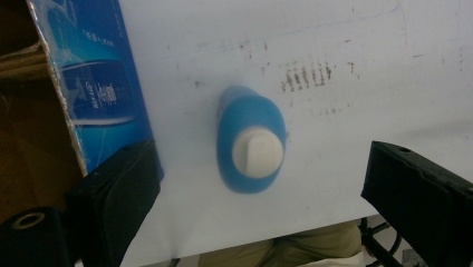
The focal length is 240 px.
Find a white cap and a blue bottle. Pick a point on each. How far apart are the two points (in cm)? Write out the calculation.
White cap: pixel (257, 150), depth ≈ 14.6 cm
Blue bottle: pixel (251, 130), depth ≈ 15.3 cm
Gap in the image plane ≈ 1.2 cm
Depth gap = 15.3 − 14.6 = 0.7 cm
Straight-line distance = √(gap in the image plane² + depth gap²) = √(1.2² + 0.7²) = 1.4 cm
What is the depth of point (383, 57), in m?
0.336
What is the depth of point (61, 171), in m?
0.274
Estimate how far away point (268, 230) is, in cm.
38.2
